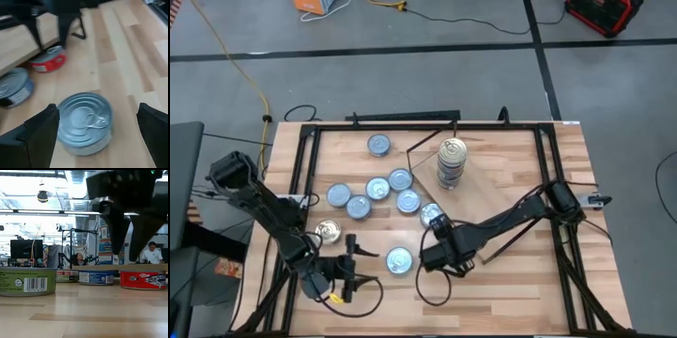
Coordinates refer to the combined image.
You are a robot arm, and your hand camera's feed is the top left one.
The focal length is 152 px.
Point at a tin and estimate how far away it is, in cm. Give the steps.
Pixel: (85, 122)
Endpoints: (84, 155), (86, 92)
Size in pixels = √((86 - 84)² + (155 - 92)²) = 63 px
Physical size ≈ 8.6 cm
Distance from the camera = focal length · physical size / size in pixels = 152 · 8.6 / 63 = 20.7 cm
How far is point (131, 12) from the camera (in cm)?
46.7
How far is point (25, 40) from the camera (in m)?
0.393
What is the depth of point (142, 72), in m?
0.282
